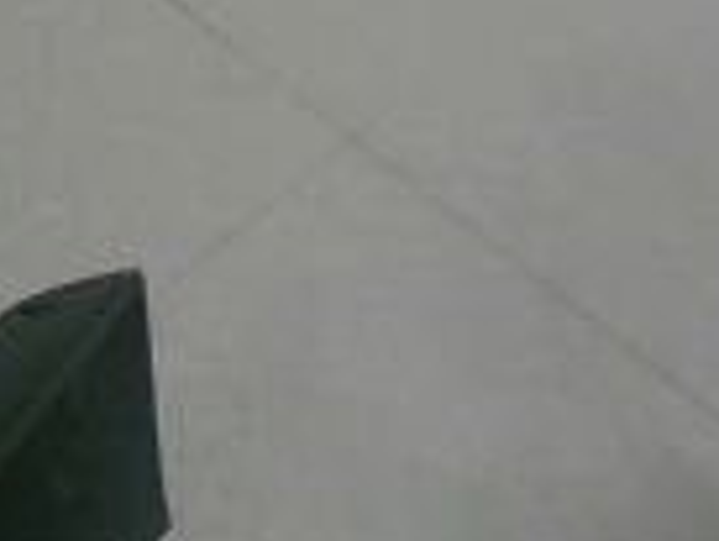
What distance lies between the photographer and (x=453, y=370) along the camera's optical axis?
5.80 inches

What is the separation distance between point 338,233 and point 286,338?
1.8 cm

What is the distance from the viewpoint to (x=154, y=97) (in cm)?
17.8

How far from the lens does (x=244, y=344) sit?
153mm

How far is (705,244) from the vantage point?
15.4cm

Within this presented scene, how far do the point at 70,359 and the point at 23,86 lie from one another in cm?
10.8

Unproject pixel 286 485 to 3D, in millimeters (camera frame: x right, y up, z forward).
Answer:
(-9, -26, 141)

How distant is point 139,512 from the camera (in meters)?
0.10

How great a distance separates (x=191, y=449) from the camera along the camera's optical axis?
0.14 meters

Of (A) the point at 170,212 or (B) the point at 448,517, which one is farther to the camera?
(A) the point at 170,212

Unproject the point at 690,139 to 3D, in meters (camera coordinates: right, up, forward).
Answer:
(0.049, 0.019, 0.164)

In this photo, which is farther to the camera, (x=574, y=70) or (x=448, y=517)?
(x=574, y=70)

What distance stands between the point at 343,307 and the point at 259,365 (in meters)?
0.01

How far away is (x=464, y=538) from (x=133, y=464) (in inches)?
2.09

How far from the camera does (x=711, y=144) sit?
16.3 cm

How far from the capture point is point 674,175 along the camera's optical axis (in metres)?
0.16

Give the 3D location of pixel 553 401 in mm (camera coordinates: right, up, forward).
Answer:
(25, -17, 144)

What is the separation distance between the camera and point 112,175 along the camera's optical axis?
0.557ft

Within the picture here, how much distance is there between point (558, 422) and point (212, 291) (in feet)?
0.16
